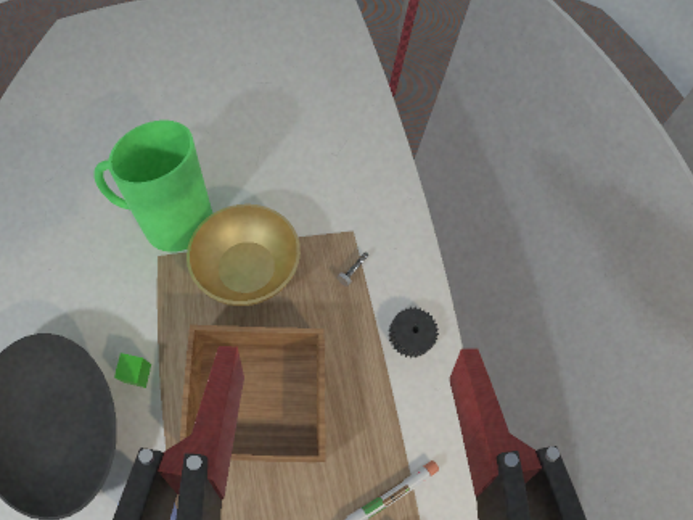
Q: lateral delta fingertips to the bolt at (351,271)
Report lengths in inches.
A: 0.6 in to the right
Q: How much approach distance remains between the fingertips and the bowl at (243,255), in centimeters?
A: 22.8 cm
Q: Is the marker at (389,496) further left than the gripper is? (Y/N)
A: N
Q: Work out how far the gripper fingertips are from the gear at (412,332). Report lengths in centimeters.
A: 22.6 cm
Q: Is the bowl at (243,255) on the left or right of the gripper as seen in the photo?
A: left
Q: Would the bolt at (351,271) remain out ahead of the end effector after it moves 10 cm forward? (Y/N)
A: Y
